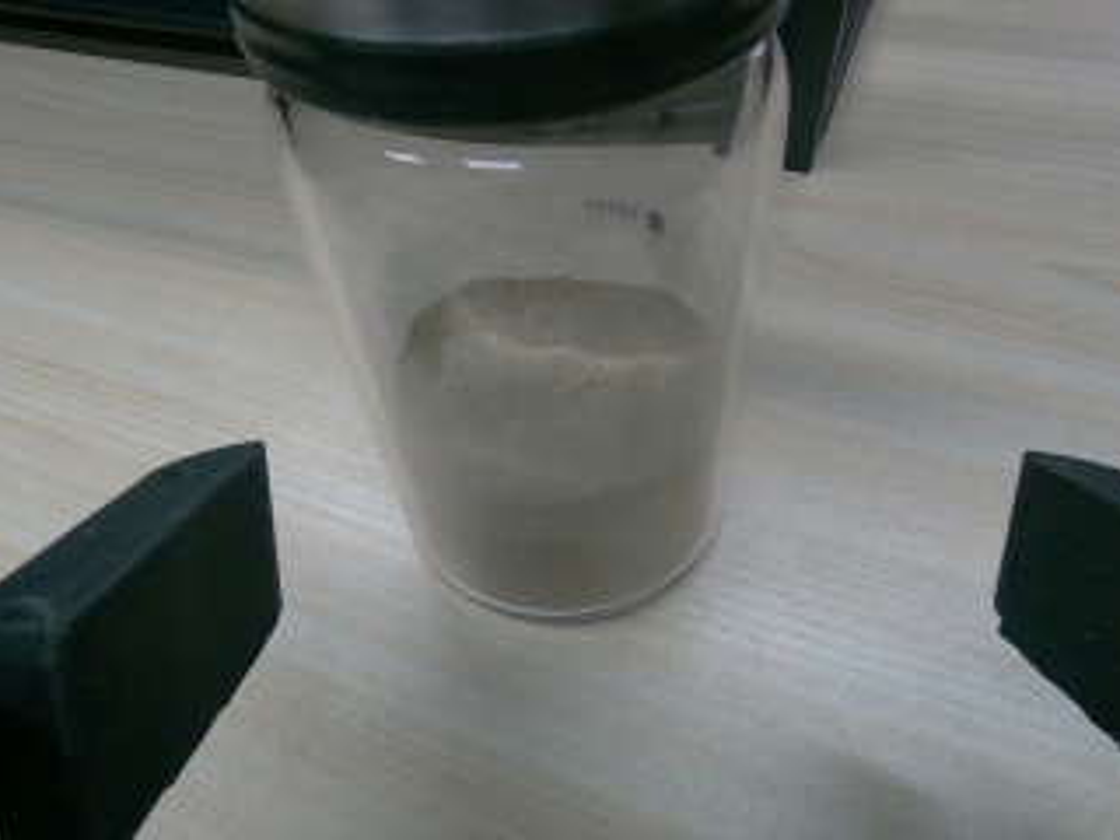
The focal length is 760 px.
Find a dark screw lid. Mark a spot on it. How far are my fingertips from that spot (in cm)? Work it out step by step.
Where the fingertips would meet: at (625, 464), depth ≈ 11.2 cm
Dark screw lid: at (502, 43), depth ≈ 6.1 cm
Forward = object depth - fingertip depth = 6.1 - 11.2 = -5.1 cm
Right of the fingertips ≈ -1.4 cm
Down from the fingertips ≈ -3.7 cm
Total distance = √(forward² + right² + down²) = √((-5.1)² + (-1.4)² + (-3.7)²) = 6.5 cm
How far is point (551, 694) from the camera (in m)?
0.126
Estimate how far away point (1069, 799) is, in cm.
11.1
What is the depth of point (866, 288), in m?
0.193
